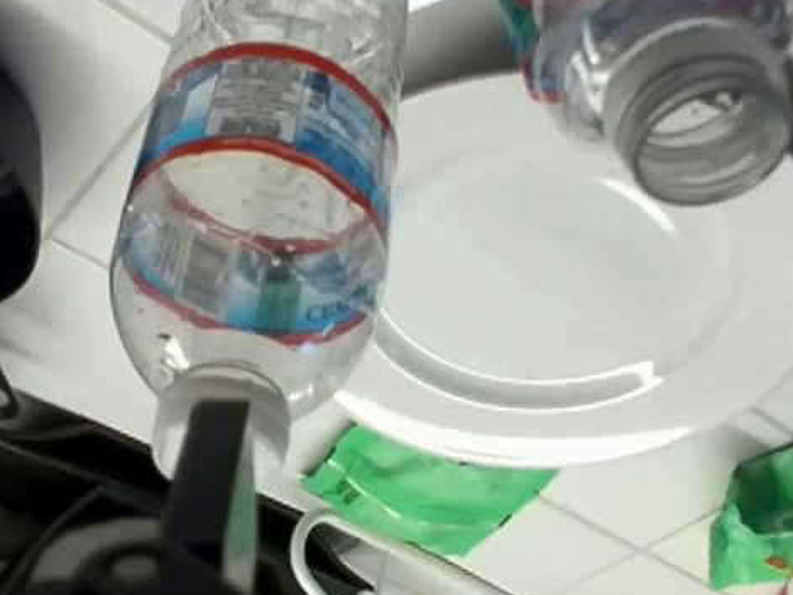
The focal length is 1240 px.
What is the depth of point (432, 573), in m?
0.660
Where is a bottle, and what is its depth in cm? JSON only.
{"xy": [249, 269], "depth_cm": 26.2}
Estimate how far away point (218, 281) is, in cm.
26.1
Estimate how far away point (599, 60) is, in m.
0.208
